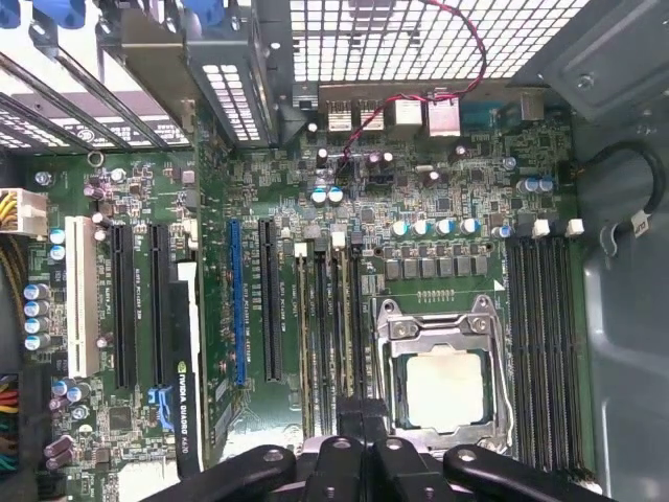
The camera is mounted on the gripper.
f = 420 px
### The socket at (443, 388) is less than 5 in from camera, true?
nope

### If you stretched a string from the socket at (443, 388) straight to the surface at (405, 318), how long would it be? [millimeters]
45 mm

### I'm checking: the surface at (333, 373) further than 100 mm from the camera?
yep

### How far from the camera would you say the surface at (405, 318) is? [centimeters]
24 cm

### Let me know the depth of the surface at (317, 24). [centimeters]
16 cm

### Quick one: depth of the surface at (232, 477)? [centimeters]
9 cm

